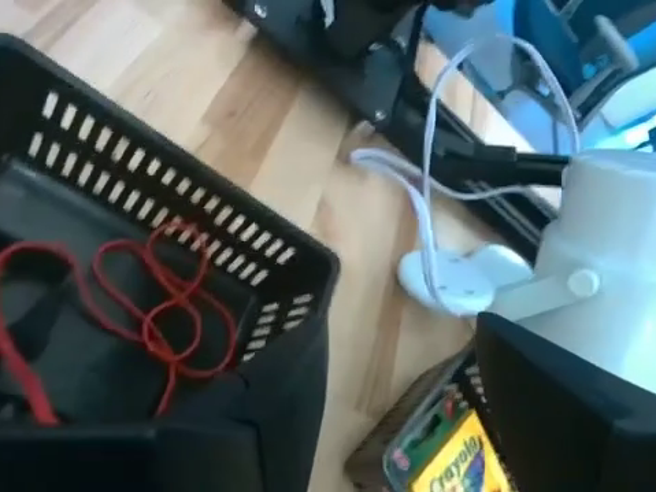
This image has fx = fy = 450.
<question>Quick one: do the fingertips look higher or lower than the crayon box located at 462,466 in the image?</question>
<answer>Higher</answer>
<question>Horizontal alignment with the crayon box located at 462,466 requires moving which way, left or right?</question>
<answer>Right</answer>
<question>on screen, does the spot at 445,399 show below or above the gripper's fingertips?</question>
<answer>Below</answer>
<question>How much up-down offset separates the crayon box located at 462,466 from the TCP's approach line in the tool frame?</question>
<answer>Down: 14.1 cm</answer>
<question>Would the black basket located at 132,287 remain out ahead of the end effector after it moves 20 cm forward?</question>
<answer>No</answer>
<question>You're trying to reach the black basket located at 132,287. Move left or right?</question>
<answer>Left</answer>
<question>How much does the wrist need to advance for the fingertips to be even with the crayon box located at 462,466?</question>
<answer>Approx. 9.3 cm</answer>
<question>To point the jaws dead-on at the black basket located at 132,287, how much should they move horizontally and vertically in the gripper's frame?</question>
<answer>Left: 11.6 cm and down: 2.7 cm</answer>
